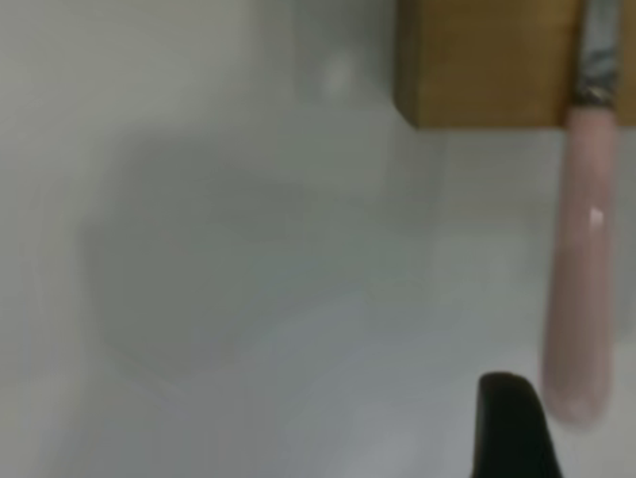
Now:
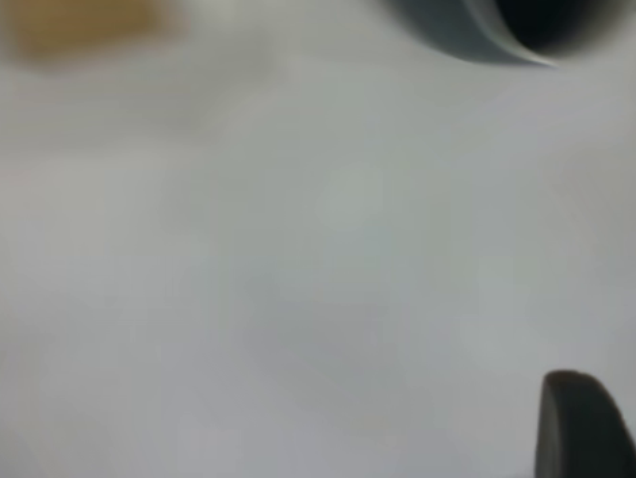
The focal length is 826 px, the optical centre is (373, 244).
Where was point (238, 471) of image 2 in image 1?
out of view
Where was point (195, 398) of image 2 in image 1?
out of view
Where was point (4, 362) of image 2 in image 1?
out of view
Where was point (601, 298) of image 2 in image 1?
out of view
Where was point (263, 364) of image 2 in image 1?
out of view
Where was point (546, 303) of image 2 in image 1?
out of view
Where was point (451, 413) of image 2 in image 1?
out of view
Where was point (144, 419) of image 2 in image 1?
out of view
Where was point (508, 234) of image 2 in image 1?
out of view
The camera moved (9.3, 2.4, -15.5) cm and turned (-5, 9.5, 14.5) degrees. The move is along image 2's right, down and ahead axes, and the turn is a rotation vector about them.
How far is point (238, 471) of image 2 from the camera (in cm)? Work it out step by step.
Match in image 1: out of view, so can't triangulate
Depth by eye ~ 44.2 cm
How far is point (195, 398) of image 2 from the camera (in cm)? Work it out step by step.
Match in image 1: out of view, so can't triangulate
Depth by eye ~ 42.0 cm
